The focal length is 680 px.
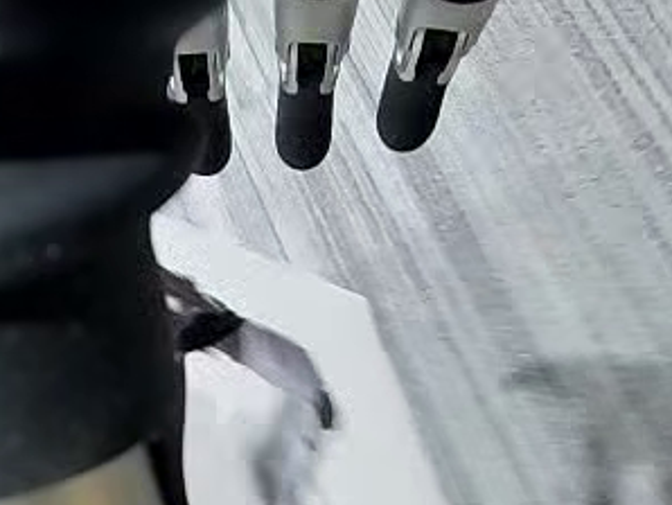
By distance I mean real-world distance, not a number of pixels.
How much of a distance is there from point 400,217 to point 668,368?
0.852 ft

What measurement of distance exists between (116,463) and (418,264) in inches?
23.50

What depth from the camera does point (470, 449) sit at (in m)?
0.597

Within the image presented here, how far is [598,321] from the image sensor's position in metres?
0.592

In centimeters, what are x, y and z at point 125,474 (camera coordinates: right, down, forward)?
(-2.2, 2.3, 6.9)

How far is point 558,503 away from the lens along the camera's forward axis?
56.8cm

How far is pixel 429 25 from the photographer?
14.0cm

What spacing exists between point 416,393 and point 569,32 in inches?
14.19

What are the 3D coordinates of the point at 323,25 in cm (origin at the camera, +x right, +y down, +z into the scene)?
(-0.3, -4.9, 14.9)

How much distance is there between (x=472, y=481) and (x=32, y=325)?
58.4 centimetres

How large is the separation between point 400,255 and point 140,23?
61.7 centimetres

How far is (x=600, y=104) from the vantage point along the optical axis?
0.632m

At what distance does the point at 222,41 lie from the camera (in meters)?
0.146

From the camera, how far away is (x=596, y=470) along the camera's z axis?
56.5 cm

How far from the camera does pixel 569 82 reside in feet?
2.121

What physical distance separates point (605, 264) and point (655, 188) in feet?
0.246

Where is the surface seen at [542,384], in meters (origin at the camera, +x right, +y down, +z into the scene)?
(0.172, 0.112, 0.594)

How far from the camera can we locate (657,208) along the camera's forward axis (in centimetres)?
59.5
